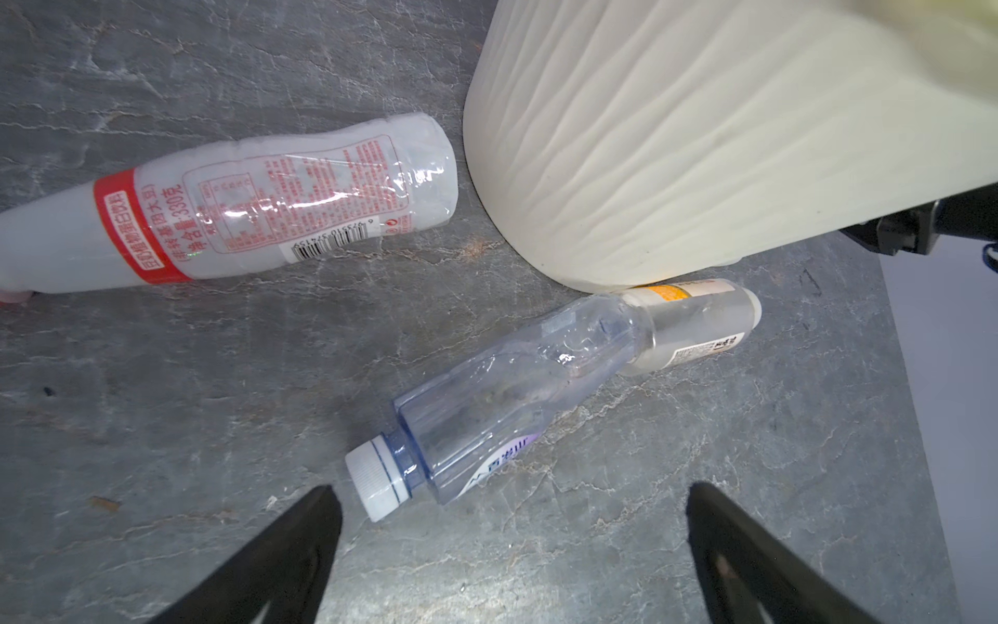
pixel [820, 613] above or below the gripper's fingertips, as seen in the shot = below
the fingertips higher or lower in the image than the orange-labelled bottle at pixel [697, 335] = lower
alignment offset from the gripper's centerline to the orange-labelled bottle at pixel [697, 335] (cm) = right: 13.8, down: 4.1
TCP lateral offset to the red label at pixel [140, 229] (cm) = left: 14.1
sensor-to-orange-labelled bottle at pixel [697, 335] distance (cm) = 24.9
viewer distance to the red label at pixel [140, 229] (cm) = 13.6
